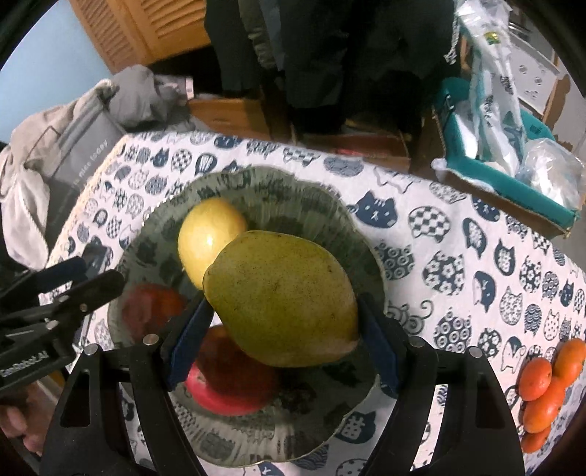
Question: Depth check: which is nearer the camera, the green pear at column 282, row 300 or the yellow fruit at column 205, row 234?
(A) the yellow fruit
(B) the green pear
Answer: B

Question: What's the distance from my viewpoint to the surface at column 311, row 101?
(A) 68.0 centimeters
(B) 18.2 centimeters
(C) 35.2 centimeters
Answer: C

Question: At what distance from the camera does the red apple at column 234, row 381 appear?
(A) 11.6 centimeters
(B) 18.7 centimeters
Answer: A

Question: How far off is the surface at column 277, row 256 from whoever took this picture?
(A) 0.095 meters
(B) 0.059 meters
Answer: A

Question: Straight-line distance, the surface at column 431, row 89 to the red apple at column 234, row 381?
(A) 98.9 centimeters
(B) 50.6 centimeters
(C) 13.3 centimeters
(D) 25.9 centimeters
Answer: B

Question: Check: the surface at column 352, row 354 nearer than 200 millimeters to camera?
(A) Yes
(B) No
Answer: A

